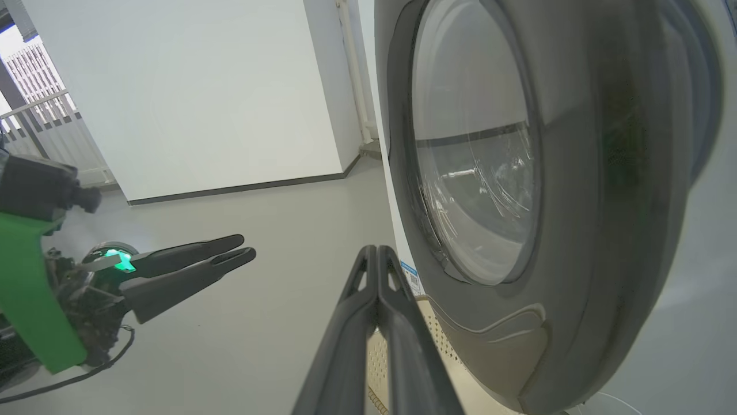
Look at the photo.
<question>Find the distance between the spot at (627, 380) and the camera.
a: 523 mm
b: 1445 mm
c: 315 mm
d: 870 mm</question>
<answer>c</answer>
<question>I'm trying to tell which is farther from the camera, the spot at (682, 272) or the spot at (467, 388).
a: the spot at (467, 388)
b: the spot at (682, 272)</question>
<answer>a</answer>
